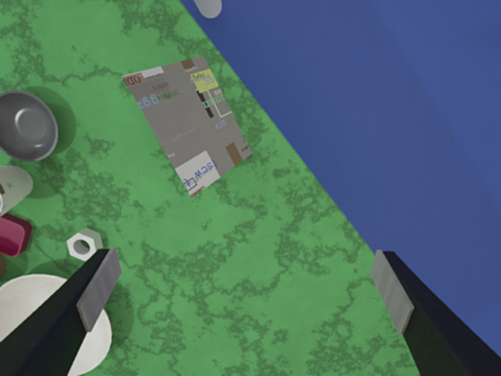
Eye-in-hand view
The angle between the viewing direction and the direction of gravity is 16°.
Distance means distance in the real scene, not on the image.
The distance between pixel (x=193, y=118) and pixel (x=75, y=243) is 264mm.
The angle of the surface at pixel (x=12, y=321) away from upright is 49°.
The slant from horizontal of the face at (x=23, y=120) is 0°.
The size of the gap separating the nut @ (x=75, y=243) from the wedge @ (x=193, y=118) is 184mm.
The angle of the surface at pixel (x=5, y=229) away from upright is 90°.
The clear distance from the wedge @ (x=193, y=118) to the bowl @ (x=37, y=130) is 130mm.
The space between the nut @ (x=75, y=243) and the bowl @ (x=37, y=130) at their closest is 111mm.
